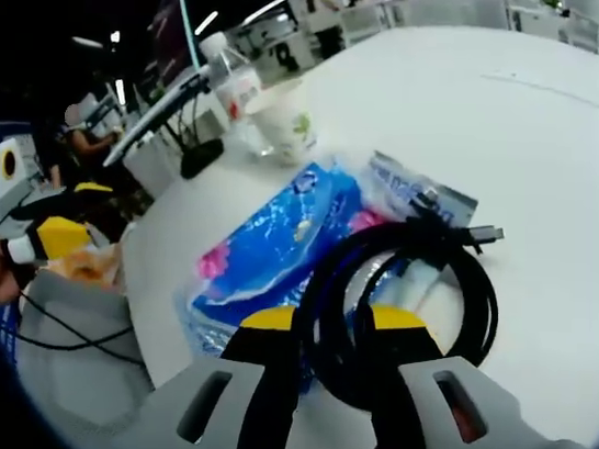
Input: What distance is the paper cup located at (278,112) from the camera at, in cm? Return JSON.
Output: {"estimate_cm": 20.2}
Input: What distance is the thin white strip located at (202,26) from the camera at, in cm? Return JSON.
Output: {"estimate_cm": 326.7}
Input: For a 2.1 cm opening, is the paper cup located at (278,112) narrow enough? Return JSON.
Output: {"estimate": false}
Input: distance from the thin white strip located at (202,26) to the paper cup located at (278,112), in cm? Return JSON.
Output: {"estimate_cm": 527.9}
